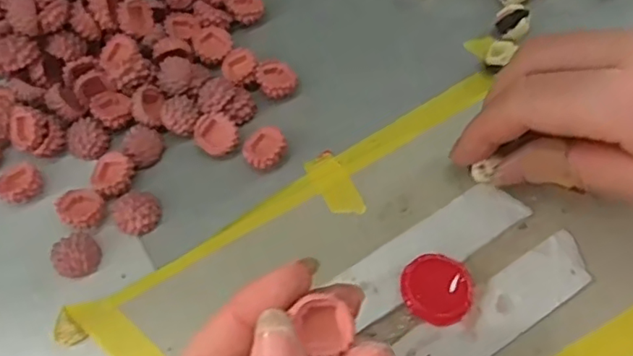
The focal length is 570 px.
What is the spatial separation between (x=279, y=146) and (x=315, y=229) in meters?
0.041

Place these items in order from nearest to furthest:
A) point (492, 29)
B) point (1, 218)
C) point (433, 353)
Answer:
point (433, 353) < point (1, 218) < point (492, 29)

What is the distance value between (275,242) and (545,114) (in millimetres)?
118

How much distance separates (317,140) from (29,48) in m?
0.144

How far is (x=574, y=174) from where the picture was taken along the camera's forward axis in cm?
23.1

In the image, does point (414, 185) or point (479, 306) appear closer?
point (479, 306)

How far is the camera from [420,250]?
0.243 metres

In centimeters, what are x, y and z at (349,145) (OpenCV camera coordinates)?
(1.5, -1.5, 27.4)

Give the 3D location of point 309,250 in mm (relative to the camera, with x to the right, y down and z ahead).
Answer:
(-3, 32, 247)

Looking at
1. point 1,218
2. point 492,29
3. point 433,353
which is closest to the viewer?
point 433,353

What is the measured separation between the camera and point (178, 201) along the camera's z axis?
26.3 cm

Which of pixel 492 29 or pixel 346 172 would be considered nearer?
pixel 346 172

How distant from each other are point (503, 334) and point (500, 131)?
7.9 cm

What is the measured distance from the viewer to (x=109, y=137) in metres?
0.272

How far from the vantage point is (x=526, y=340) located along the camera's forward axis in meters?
0.227

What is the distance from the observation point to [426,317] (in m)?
0.228

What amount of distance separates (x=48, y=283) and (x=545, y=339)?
204mm

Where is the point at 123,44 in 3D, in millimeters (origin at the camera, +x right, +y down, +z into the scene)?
(-96, -66, 281)

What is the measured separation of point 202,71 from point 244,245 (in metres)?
0.092

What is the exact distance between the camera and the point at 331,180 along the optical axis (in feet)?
0.859

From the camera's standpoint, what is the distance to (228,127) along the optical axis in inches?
10.46

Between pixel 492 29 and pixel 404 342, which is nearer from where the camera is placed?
pixel 404 342

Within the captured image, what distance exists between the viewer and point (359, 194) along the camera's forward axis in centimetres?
25.9
